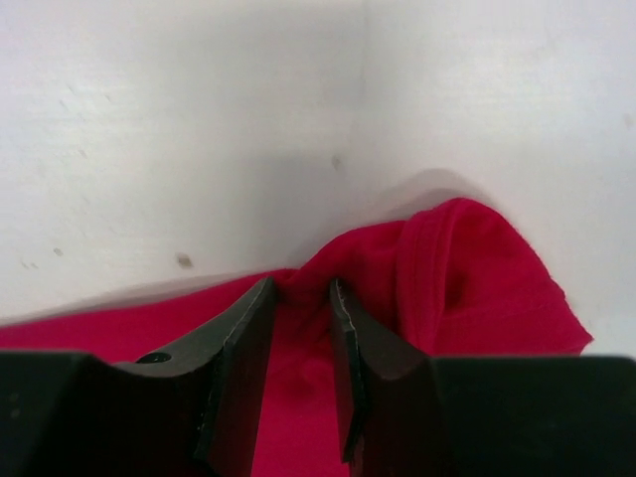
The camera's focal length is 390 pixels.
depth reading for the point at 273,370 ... 6.2 inches.
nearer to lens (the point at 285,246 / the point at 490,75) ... The point at 490,75.
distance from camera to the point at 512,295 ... 5.3 inches.
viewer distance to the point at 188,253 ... 6.1 inches.
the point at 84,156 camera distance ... 5.7 inches.
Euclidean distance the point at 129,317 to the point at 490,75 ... 6.4 inches.
